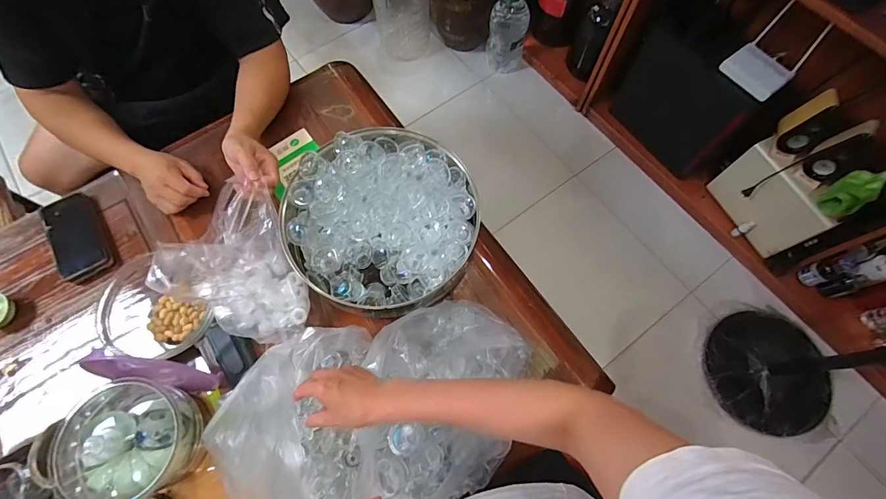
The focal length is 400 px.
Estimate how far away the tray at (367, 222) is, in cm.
68.6
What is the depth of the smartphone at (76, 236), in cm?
70.8
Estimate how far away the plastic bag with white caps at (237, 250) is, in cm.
62.5
